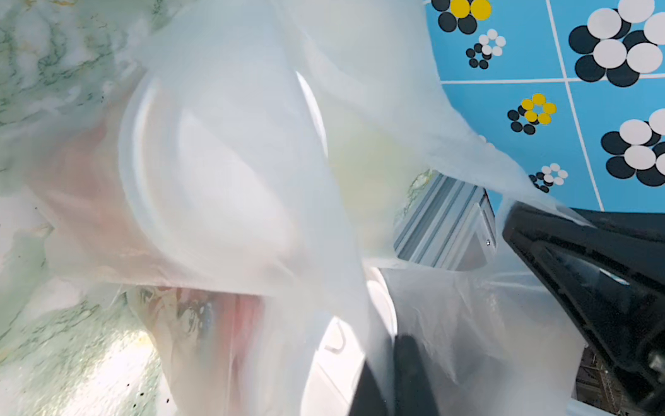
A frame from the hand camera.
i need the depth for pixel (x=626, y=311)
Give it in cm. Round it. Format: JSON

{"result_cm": 17}

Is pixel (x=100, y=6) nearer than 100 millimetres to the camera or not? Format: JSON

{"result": false}

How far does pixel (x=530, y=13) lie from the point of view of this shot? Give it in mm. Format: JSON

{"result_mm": 461}

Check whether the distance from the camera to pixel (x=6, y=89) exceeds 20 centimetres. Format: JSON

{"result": true}

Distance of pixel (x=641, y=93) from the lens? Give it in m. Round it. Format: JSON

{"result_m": 0.45}

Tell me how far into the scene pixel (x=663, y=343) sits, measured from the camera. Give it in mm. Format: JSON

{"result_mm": 154}

